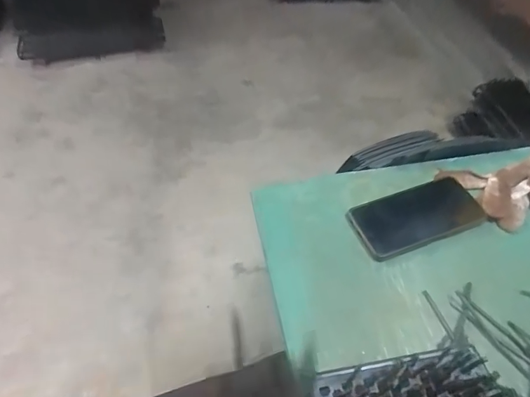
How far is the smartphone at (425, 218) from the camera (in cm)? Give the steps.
Opposite edges: (358, 237), (473, 197)
True size parallel to the image plane ≈ 15.1 cm
Apparent size = √((473 − 358)² + (237 − 197)²) = 122 px
Focal length ≈ 390 px
Distance = focal length × true size ÷ apparent size = 390 × 15.1 ÷ 122 = 48.3 cm
